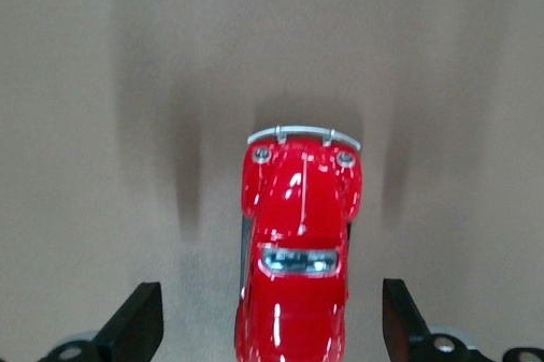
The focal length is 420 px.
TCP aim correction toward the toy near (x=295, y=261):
Right by 0.9cm / up by 1.9cm.
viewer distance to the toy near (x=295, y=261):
14.8cm.
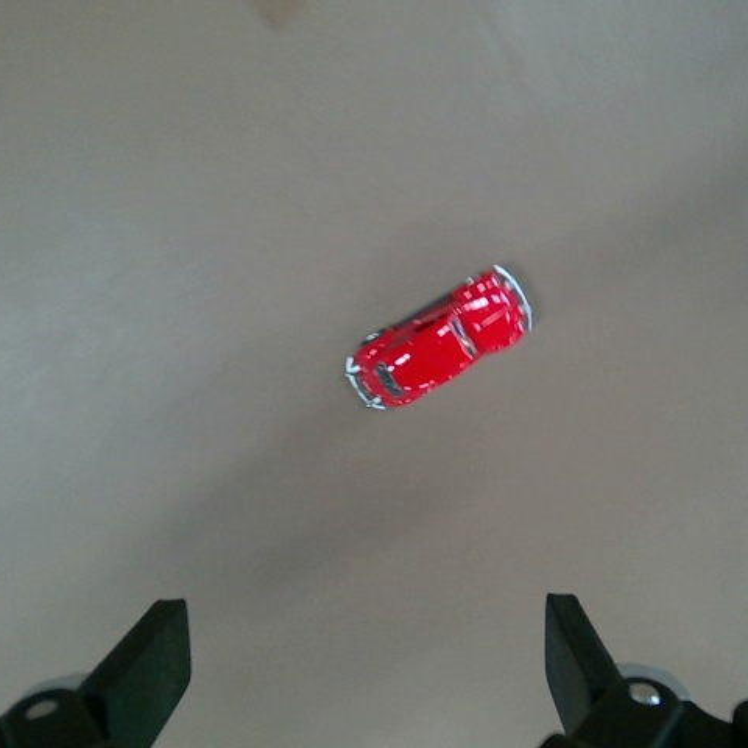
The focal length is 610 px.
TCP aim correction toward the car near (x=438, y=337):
Right by 2.7cm / up by 7.1cm.
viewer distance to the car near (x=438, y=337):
34.5cm.
